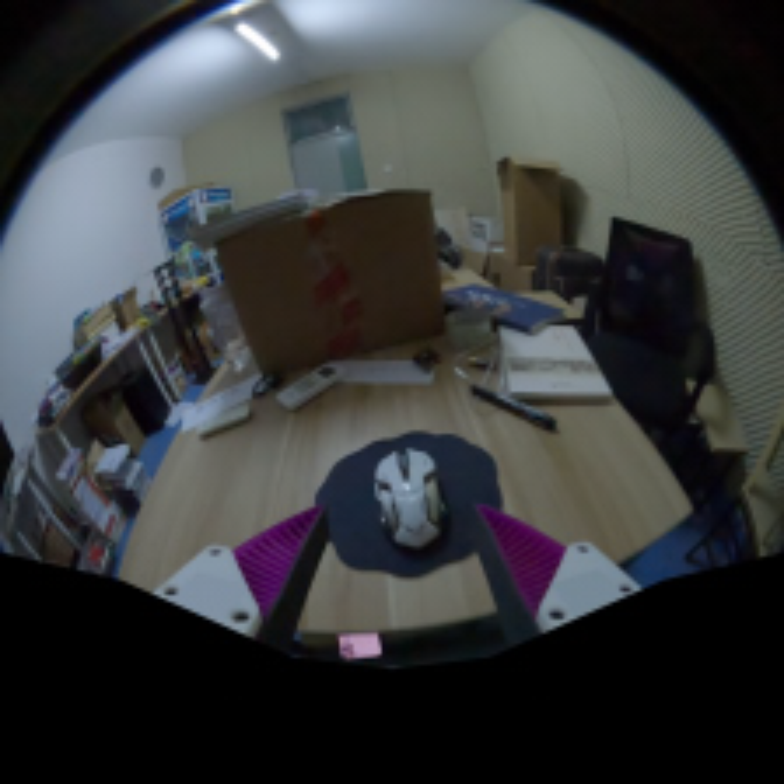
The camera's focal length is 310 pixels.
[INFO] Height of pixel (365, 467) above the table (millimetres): 0
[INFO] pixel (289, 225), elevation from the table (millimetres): 290
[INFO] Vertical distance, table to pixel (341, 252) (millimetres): 213
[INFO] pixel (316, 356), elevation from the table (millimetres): 17
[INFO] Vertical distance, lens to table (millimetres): 294
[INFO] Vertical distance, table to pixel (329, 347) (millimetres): 31
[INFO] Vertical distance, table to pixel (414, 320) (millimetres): 45
